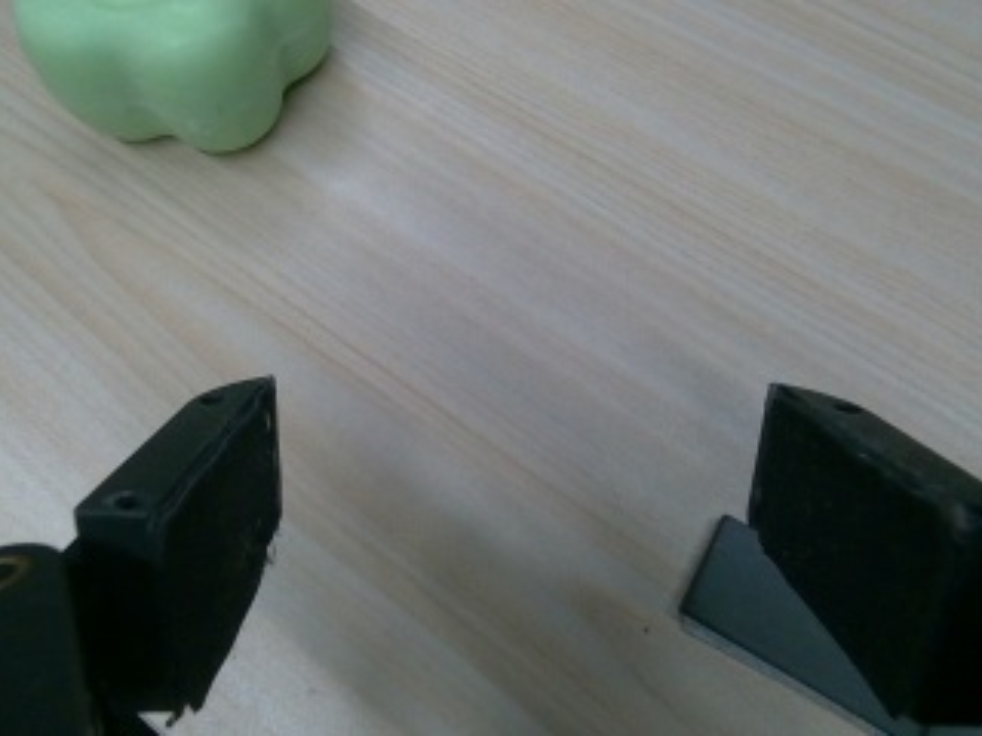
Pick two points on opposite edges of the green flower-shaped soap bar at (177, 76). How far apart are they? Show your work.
Actual size ≈ 5.4 cm
Opposite edges: (41, 76), (302, 76)
Size in pixels = 302 - 41 = 261 px
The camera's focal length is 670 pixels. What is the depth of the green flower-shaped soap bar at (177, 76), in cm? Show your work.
Distance from the camera = focal length * actual size / size in pixels = 670 * 5.4 / 261 = 13.9 cm
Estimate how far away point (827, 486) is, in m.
0.081
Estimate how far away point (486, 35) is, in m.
0.169
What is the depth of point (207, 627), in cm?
7.3
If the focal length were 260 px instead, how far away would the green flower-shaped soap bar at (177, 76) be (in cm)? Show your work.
Distance from the camera = focal length * actual size / size in pixels = 260 * 5.4 / 261 = 5.4 cm
